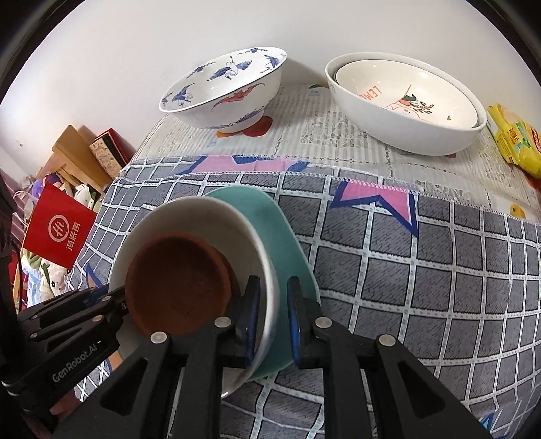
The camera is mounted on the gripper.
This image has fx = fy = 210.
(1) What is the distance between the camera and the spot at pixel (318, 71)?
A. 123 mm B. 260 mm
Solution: B.
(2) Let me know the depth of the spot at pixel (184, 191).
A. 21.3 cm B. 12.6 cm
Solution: A.
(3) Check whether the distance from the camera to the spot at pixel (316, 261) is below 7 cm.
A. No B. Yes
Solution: A.
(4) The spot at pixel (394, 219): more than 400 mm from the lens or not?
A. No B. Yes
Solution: A.
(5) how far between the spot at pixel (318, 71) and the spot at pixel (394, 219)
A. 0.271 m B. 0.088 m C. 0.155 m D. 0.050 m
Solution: A.
